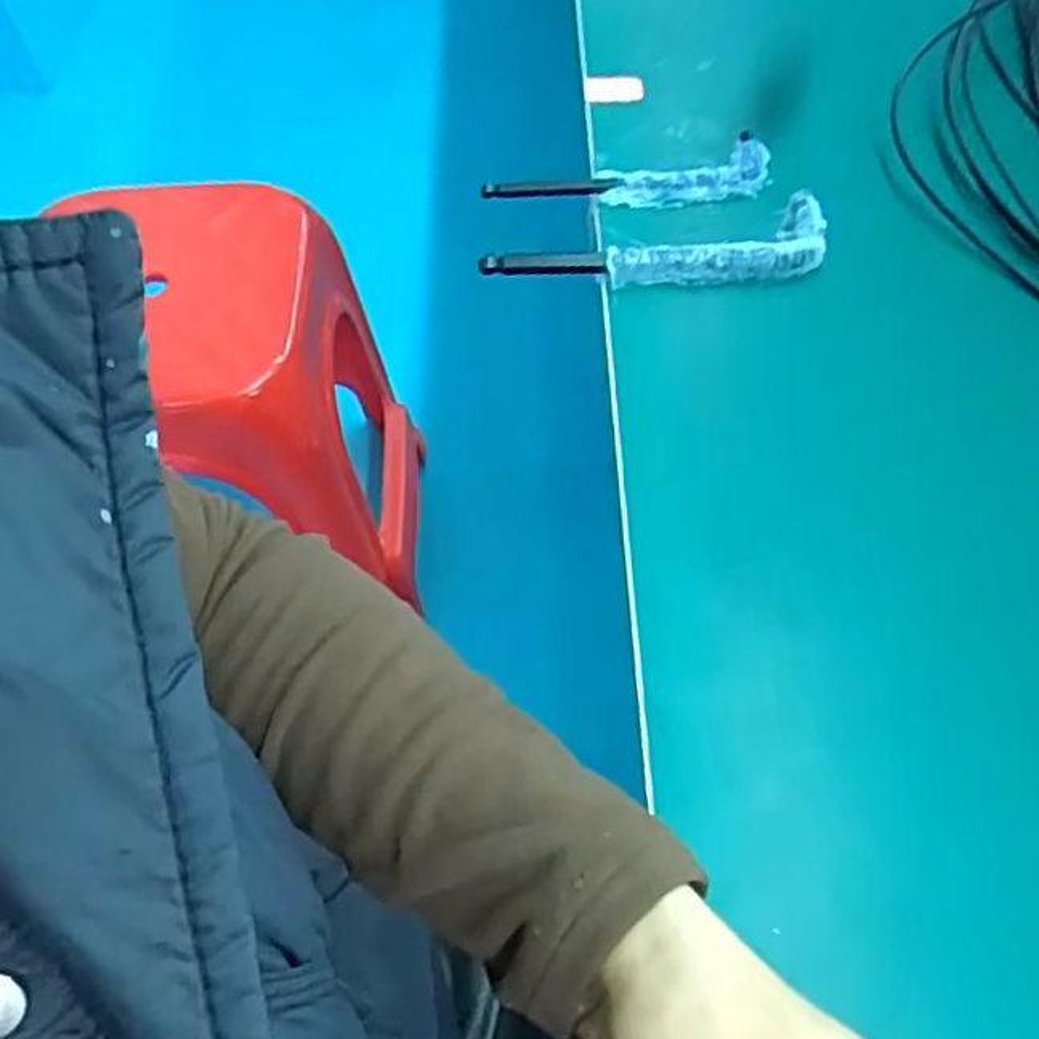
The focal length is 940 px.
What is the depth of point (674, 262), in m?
0.485
